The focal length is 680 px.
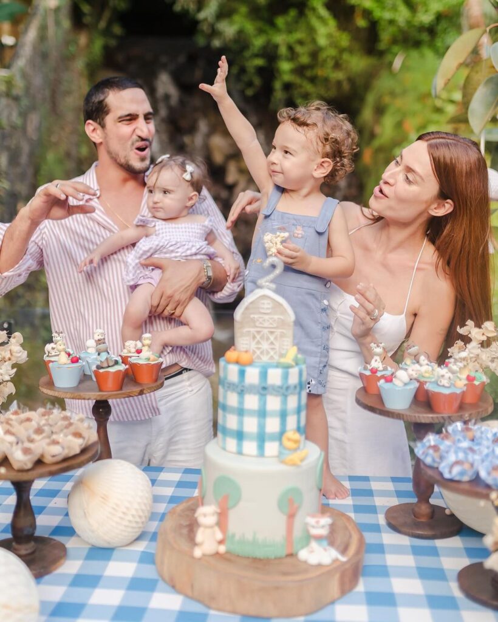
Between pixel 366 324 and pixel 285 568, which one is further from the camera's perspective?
pixel 366 324

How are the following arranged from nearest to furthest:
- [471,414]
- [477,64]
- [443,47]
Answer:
[471,414], [477,64], [443,47]

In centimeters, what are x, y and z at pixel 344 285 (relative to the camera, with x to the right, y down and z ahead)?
(33, -9, 237)

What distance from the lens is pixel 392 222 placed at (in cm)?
234

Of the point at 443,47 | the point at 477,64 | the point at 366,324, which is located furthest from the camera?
the point at 443,47

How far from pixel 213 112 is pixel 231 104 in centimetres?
595

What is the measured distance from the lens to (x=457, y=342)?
6.63 feet

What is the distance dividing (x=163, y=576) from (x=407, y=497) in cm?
82

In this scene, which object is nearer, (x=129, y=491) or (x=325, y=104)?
(x=129, y=491)

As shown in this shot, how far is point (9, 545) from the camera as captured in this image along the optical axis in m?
1.67

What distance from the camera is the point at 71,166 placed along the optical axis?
7.20 m

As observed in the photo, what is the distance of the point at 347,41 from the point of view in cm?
676

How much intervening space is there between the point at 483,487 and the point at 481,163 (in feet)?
3.89

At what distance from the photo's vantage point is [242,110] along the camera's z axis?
7816 millimetres

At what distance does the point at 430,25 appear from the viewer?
6.44 metres

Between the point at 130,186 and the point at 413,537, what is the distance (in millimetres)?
1694

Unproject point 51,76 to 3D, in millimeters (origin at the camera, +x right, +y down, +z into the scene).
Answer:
(-1982, -2354, 6812)

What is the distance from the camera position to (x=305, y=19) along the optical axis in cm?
683

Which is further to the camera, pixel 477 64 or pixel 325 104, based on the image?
pixel 477 64

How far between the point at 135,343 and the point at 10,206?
4.59m

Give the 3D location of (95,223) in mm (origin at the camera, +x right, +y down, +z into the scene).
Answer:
(-582, -331, 2572)

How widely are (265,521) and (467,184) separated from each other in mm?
1308

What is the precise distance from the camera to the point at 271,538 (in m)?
1.53
